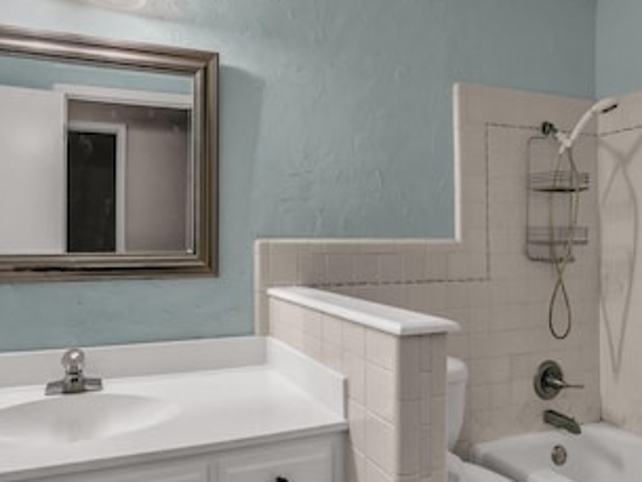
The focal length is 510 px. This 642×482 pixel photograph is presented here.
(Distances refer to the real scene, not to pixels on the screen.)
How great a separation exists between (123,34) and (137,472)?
1.20 meters

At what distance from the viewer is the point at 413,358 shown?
1.07m

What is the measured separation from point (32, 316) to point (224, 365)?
1.92 feet

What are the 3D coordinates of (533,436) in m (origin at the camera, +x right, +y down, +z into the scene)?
(0.83, 0.79, 2.16)

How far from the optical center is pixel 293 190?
1.73m

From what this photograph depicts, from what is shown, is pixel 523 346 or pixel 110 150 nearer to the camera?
pixel 110 150

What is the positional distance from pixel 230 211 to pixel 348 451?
80 cm

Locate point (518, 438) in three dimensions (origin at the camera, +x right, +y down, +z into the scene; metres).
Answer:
(0.76, 0.79, 2.12)

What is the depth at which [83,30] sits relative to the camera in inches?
55.8

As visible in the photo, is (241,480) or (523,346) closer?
(241,480)

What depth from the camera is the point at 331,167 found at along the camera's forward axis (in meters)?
1.79

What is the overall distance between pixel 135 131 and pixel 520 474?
5.73 ft

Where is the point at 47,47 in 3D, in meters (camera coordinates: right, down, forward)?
(-0.77, -0.54, 1.36)

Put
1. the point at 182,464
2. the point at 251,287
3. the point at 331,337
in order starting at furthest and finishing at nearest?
1. the point at 251,287
2. the point at 331,337
3. the point at 182,464

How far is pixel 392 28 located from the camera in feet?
6.26

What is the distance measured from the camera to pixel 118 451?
98 centimetres

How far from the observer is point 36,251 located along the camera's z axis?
135cm

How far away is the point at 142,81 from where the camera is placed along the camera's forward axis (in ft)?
4.89

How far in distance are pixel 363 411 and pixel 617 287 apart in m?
1.63

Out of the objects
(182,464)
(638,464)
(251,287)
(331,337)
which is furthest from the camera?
(638,464)

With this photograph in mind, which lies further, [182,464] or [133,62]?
[133,62]

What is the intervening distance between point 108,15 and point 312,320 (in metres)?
1.07

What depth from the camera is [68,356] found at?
132cm
